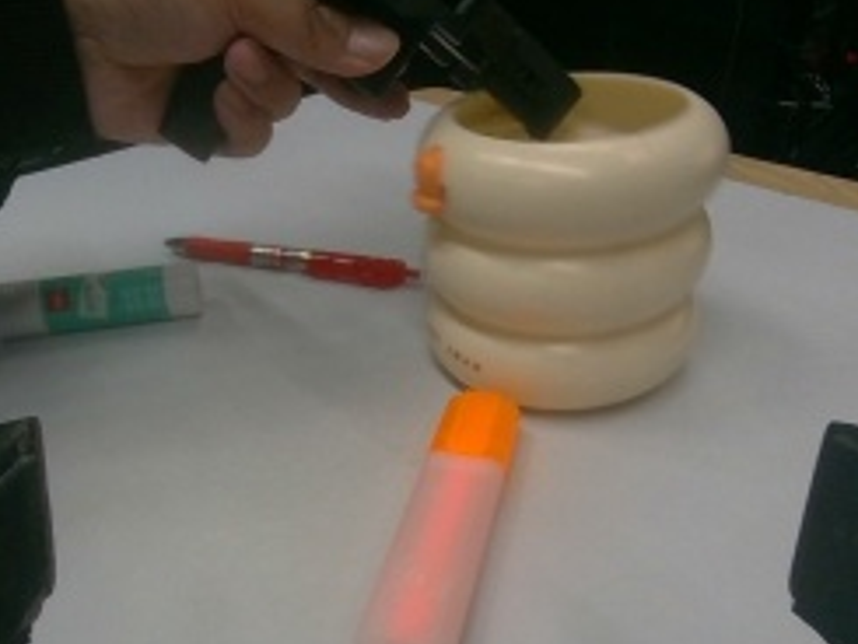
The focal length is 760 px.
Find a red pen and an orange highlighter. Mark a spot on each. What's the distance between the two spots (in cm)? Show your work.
Red pen: at (383, 274), depth ≈ 36.9 cm
Orange highlighter: at (418, 610), depth ≈ 19.7 cm
Gap across the image ≈ 11.6 cm
Depth gap = 36.9 - 19.7 = 17.2 cm
Distance = sqrt(gap across the image^2 + depth gap^2) = sqrt(11.6^2 + 17.2^2) = 20.7 cm
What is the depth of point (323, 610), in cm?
21.7
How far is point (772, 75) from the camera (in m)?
1.563
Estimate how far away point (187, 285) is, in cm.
35.0
